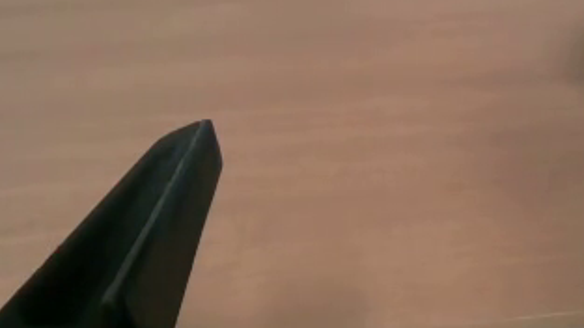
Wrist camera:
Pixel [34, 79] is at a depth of 0.621 m.
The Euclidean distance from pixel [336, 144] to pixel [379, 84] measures 0.093 m.
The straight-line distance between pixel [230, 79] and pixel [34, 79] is 0.188 m.
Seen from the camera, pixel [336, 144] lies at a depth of 0.489 m.
